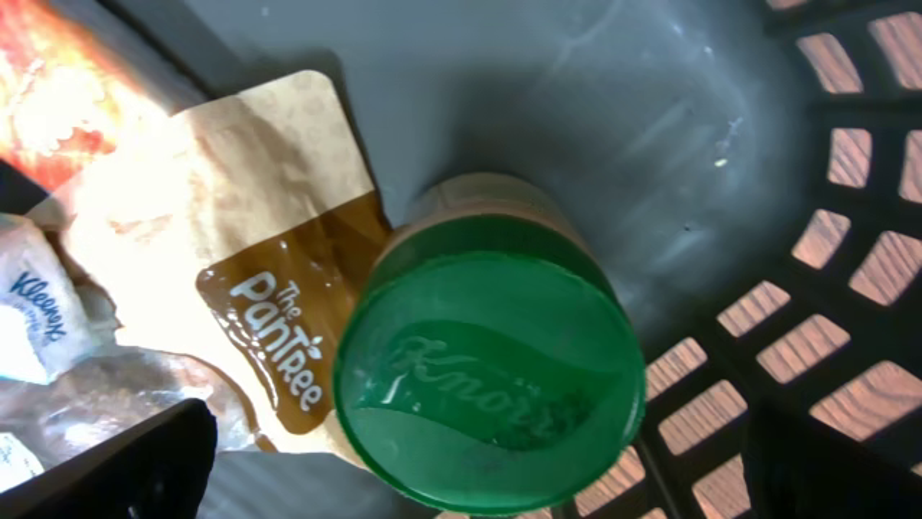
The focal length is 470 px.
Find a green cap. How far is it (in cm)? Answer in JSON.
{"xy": [487, 379], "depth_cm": 9.5}
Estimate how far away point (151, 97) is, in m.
0.134
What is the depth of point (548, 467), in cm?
10.1
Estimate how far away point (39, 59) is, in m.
0.130
